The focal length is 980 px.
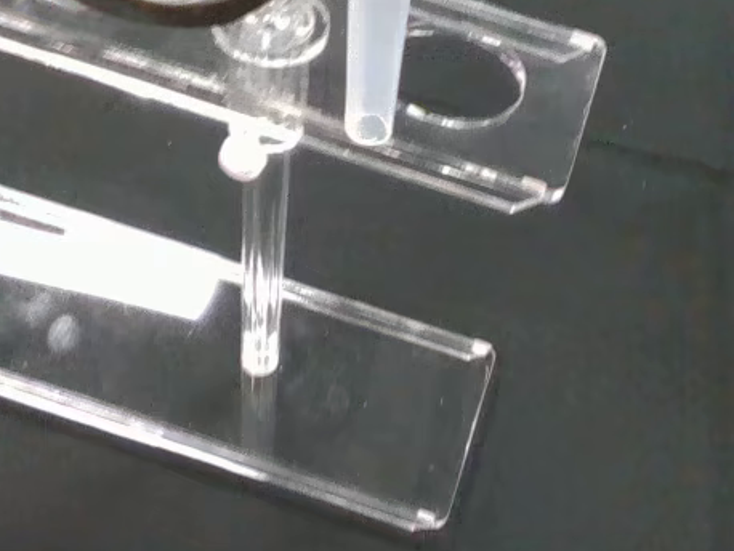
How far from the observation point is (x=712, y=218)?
53.3cm

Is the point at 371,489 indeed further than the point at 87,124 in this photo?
No

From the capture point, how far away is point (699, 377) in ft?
1.518

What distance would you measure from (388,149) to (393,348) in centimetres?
19.8

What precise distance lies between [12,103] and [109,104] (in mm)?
49

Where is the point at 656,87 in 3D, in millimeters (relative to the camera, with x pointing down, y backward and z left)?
(-117, -602, -179)

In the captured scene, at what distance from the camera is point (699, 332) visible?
48.1 centimetres

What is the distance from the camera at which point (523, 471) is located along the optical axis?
420 millimetres

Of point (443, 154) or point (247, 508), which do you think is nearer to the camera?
point (443, 154)

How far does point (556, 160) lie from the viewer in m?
0.270

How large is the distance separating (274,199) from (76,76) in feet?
0.824

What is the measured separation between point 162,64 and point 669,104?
0.396 m

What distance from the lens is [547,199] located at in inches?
10.26

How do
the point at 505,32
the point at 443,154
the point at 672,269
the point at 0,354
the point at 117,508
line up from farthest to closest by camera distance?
the point at 672,269, the point at 0,354, the point at 117,508, the point at 505,32, the point at 443,154

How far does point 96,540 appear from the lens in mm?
382

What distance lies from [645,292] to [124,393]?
0.258m

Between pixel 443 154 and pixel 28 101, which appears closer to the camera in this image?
pixel 443 154

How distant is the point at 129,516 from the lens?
389 millimetres

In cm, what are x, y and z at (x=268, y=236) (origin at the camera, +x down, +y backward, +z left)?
(-1.4, -36.1, 3.6)

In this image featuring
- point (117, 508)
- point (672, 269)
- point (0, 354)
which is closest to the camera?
point (117, 508)

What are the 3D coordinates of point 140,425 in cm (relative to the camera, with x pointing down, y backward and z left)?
(6.3, -41.5, 9.5)

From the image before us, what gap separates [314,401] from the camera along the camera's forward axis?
16.98 inches

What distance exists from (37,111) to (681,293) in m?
0.347
